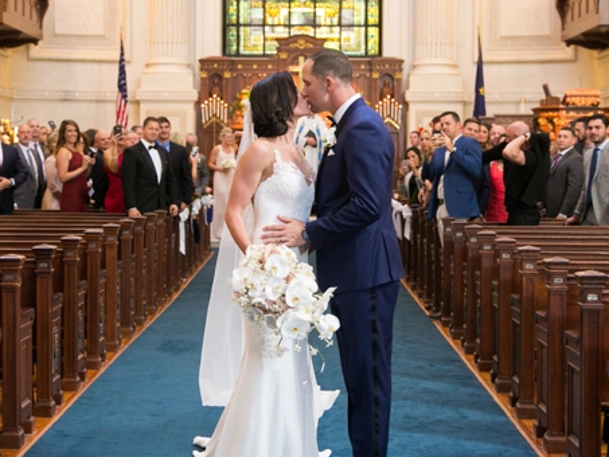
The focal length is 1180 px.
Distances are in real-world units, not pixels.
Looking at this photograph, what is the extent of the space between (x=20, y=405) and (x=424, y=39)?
15.5m

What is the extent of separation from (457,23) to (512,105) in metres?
1.72

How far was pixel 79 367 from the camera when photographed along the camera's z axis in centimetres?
704

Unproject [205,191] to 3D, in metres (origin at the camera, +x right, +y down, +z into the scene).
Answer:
(-1.29, -0.48, 15.28)

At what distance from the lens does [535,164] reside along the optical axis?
355 inches

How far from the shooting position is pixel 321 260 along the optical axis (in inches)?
178

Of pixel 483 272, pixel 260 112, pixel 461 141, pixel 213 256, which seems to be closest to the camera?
pixel 260 112

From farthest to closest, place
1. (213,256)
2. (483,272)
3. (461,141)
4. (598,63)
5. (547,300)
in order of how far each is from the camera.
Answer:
(598,63)
(213,256)
(461,141)
(483,272)
(547,300)

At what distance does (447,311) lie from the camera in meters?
9.60

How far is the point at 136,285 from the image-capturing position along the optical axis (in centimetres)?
935

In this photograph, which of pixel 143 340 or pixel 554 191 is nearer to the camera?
pixel 143 340

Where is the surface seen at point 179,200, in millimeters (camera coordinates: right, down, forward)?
(-1287, -285, 12112)

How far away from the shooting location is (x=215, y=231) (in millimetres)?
7000

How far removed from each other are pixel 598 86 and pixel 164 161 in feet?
32.2

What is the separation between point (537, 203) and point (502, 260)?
8.38 ft

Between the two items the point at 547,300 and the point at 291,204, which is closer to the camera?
the point at 291,204

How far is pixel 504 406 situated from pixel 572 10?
13.1 m

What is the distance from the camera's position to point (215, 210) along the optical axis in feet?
44.0

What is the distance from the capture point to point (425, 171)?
1193cm

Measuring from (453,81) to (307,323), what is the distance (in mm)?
15965

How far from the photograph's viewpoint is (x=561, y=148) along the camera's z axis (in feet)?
31.3

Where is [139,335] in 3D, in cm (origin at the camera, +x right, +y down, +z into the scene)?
(-125, 80, 892)
